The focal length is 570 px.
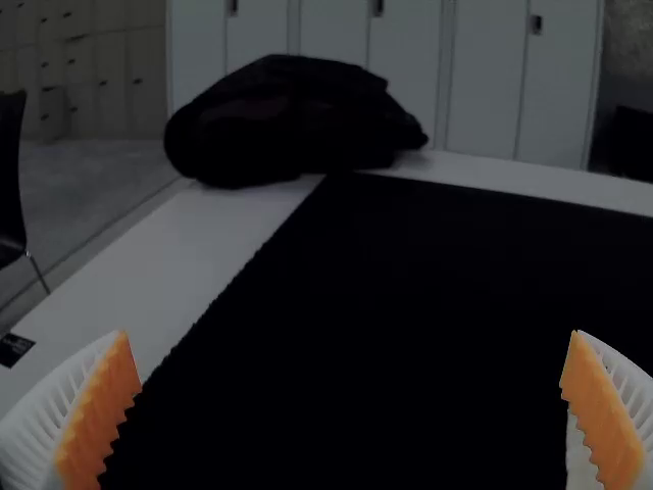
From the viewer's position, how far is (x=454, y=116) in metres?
3.387

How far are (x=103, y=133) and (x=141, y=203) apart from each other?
63.66 inches

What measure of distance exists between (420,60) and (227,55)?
50.68 inches

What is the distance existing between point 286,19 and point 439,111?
1145mm

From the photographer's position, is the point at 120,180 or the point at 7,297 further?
the point at 120,180

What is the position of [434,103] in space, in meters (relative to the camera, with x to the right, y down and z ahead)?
(0.486, -0.942, 3.372)

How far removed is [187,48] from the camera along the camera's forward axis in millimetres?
3495

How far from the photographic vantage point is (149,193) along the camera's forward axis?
2.884 meters

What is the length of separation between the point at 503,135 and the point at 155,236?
3.021m

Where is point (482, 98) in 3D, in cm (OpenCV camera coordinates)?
(77.9, -96.8, 329.3)

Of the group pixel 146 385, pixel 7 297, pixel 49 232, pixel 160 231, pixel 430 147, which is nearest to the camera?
pixel 146 385

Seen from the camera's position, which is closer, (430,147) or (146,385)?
(146,385)

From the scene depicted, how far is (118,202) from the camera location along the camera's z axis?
276.4cm

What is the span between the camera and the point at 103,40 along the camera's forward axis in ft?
11.682

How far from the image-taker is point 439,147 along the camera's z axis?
349.4 centimetres

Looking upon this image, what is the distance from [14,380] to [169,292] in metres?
0.209

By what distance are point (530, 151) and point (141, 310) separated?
10.566 ft

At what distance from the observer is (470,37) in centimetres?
312.2

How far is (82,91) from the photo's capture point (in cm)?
379.5

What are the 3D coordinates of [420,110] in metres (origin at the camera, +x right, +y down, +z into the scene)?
(0.405, -0.902, 3.411)

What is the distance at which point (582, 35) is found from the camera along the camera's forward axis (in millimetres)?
2939

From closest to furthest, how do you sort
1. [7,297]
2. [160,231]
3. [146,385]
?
[146,385] → [160,231] → [7,297]
